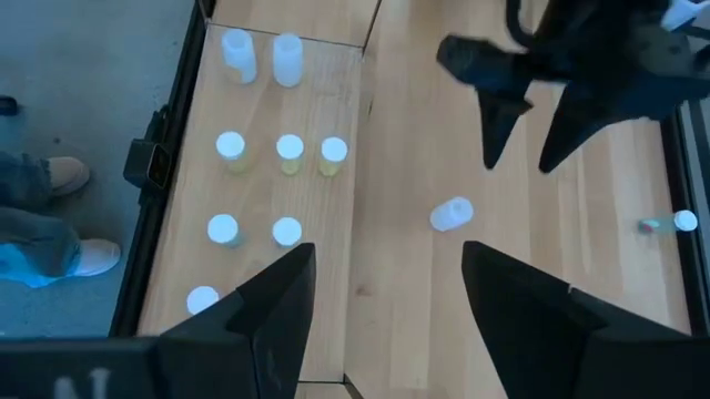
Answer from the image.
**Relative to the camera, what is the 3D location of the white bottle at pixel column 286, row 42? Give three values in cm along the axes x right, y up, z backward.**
(-7.2, 16.9, -38.7)

